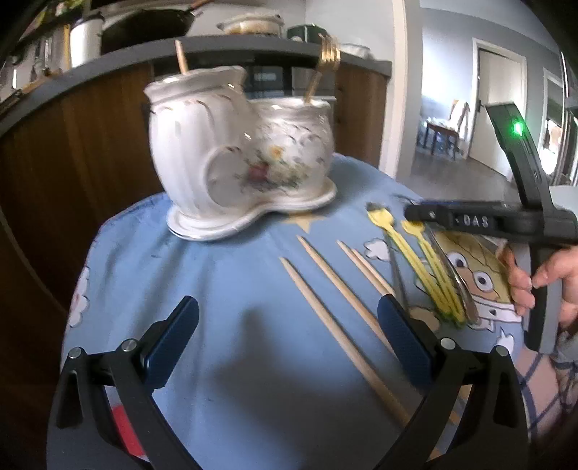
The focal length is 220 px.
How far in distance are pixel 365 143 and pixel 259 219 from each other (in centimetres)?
91.8

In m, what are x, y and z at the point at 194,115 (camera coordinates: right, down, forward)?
(-0.063, -0.083, 0.126)

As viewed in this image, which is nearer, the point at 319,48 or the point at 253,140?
the point at 253,140

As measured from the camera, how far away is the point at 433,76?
6.801 feet

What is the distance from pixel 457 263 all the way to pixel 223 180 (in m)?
0.228

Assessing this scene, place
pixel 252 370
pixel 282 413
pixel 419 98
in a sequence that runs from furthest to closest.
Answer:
pixel 419 98 → pixel 252 370 → pixel 282 413

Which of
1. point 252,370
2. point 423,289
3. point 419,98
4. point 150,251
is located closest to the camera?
point 252,370

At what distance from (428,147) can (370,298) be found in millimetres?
3368

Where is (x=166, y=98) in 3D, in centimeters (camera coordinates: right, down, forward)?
(-8.5, -9.8, 11.9)

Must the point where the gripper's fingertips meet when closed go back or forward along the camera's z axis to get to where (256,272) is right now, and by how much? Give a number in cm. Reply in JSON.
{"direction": "forward", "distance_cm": 4.3}

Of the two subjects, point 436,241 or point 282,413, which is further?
point 436,241

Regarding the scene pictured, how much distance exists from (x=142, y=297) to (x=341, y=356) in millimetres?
150

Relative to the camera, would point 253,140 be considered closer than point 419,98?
Yes

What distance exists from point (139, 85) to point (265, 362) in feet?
1.720

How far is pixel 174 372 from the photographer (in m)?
0.105

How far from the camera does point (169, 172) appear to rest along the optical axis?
15.0 cm

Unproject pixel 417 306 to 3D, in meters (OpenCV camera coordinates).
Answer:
(0.099, 0.053, 0.140)

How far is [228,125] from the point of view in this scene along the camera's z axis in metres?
0.141

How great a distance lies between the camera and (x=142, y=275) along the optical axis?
162 mm

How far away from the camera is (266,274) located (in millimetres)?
172

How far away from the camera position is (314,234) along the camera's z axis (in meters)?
0.213

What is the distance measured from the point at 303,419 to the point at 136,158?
52.4 centimetres

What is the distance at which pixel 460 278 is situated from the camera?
0.155 meters

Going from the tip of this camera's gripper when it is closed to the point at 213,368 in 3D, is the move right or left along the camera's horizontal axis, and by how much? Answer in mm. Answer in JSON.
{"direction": "left", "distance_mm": 43}

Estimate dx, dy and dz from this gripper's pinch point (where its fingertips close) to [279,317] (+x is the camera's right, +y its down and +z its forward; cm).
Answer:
(-0.4, 1.9, 1.0)

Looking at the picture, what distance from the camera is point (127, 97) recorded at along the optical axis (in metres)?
0.303

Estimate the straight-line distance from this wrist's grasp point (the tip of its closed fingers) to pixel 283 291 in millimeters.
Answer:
29
